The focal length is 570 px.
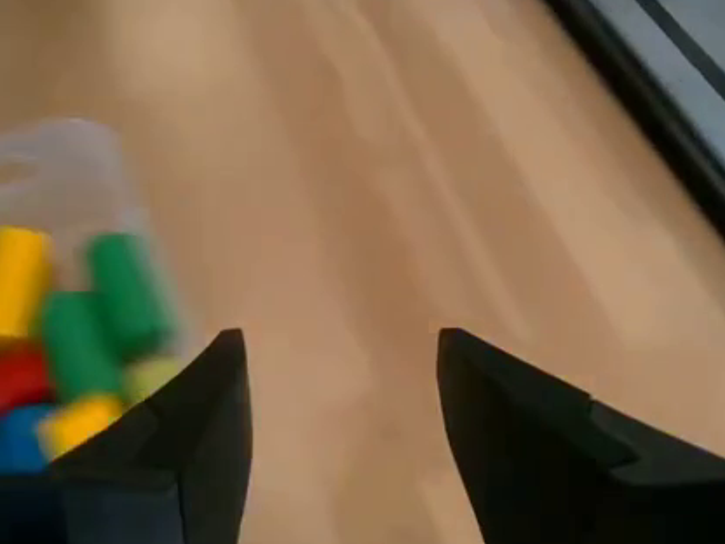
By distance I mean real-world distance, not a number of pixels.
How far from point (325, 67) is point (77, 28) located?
185 millimetres

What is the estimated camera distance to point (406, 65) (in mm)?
419

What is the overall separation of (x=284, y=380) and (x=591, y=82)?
0.317 metres

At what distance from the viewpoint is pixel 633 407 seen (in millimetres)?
326

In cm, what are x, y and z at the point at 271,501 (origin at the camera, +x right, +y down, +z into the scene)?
(-4.5, 11.1, 27.2)

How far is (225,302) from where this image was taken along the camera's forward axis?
313mm

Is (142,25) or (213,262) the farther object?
(142,25)

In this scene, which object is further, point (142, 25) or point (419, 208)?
point (142, 25)

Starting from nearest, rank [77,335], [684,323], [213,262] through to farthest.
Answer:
1. [77,335]
2. [213,262]
3. [684,323]

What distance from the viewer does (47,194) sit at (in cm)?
27.8

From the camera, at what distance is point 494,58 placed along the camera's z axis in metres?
0.435

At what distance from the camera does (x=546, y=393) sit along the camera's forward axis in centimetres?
8.0

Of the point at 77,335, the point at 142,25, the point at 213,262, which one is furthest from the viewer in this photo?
the point at 142,25

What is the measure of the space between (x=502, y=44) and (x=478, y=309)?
0.735ft

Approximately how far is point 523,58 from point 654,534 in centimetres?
43.7

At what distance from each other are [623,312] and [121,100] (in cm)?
34.5

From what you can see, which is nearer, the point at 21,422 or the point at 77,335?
the point at 21,422

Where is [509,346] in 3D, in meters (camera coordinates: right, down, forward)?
(0.081, 0.041, 0.331)

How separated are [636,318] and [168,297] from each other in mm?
271

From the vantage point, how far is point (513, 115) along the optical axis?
0.411 metres

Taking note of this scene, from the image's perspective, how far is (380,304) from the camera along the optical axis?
1.080 feet

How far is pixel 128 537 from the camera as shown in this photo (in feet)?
0.162

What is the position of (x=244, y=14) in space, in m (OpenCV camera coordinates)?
(-0.090, -0.196, 0.420)
